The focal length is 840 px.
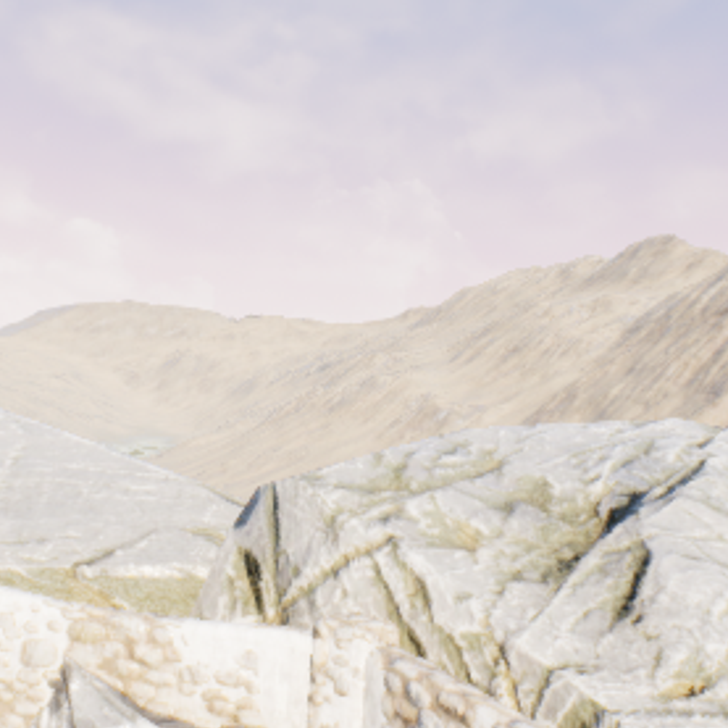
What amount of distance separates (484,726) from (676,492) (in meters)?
5.92

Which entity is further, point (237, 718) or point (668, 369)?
point (668, 369)

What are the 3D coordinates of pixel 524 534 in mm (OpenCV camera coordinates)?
(2029, 2175, 11583)

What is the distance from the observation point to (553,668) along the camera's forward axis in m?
8.52

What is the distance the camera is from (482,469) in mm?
13800

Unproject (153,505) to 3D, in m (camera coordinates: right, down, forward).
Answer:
(-3.84, 2.49, 15.16)

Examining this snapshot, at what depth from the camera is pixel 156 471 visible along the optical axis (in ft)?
54.0

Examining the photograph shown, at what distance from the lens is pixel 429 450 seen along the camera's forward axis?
14269mm

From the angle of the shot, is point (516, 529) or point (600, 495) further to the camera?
point (600, 495)

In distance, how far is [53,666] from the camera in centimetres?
988

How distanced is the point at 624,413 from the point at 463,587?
47.6m

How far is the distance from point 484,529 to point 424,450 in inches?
113

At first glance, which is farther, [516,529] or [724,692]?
[516,529]

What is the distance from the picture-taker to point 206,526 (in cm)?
1442

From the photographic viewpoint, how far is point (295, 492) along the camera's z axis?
12.1 meters

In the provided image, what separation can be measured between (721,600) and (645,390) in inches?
1942

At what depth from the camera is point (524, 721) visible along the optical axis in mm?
7195

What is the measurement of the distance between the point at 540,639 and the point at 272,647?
109 inches

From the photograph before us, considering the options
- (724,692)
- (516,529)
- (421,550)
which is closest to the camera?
(724,692)

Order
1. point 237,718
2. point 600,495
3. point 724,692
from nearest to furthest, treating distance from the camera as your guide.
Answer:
point 724,692 → point 237,718 → point 600,495

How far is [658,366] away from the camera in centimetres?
5905

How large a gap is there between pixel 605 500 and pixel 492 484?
62.9 inches

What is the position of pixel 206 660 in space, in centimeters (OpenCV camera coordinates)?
(-177, 320, 947)
